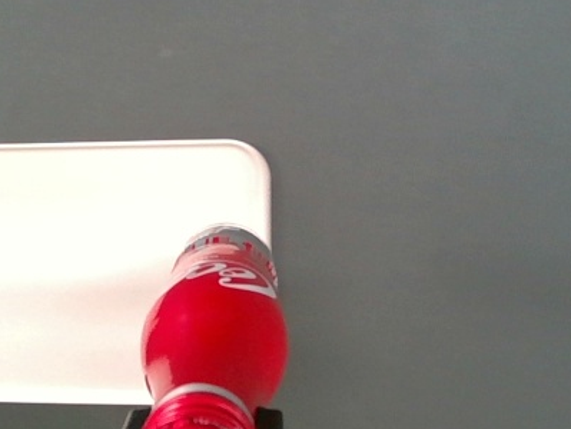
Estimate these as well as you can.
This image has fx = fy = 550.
Input: depth of the point at (125, 110)
(Unit: millimeters) No need to be exact.
Output: I'd estimate 494 millimeters.
Input: Can you estimate how far the point at (136, 428) is from the point at (173, 303) in millimeters? No need to be exact.
Output: Looks like 54 millimeters.
Input: For my depth test, please say which of the point at (156, 3) and the point at (136, 428) is the farther object.
Output: The point at (156, 3) sits farther back.
